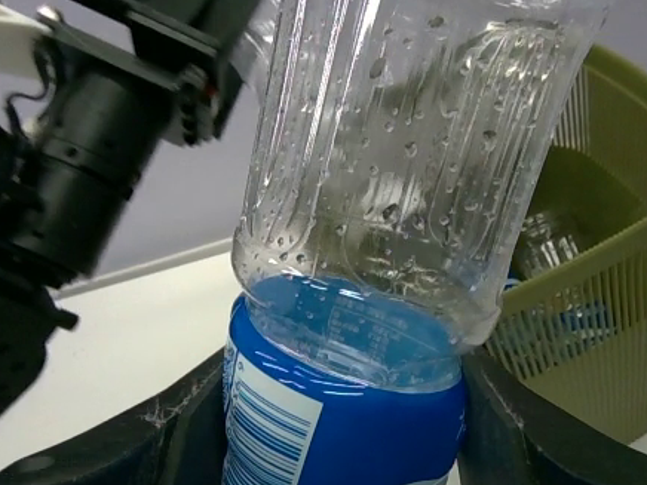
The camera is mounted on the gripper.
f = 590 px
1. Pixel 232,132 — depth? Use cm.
84cm.
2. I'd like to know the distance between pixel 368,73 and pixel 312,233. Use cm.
3cm.
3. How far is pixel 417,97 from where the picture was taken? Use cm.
11cm.
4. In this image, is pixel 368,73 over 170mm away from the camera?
Nope.
